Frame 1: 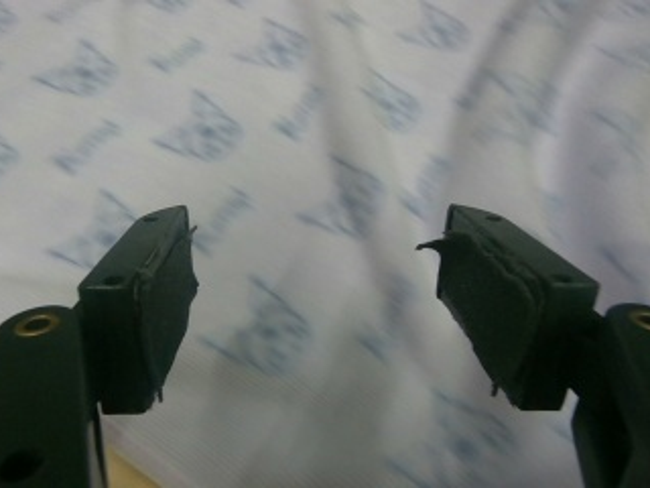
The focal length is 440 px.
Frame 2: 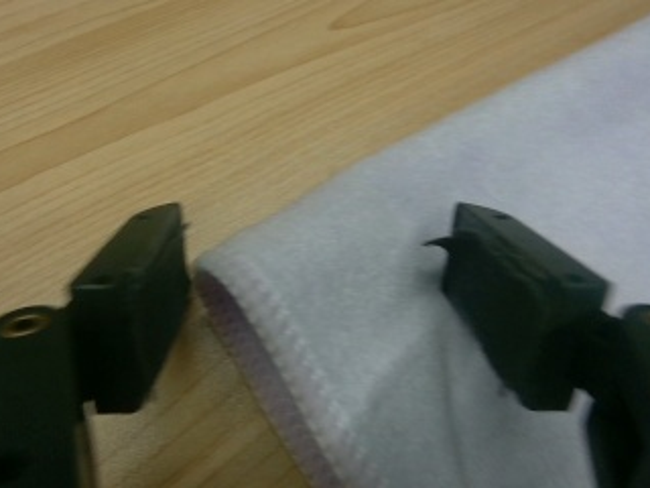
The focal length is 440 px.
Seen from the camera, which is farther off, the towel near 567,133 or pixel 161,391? It's the towel near 567,133.
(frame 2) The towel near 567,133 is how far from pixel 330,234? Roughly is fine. Close to 8 centimetres.
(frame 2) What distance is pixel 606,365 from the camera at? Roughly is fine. 7 centimetres, roughly.
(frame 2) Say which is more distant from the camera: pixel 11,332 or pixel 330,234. Pixel 330,234 is the farther one.
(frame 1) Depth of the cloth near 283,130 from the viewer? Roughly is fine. Somewhere near 20 centimetres.
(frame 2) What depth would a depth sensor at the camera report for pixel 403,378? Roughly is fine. It's 8 centimetres away.
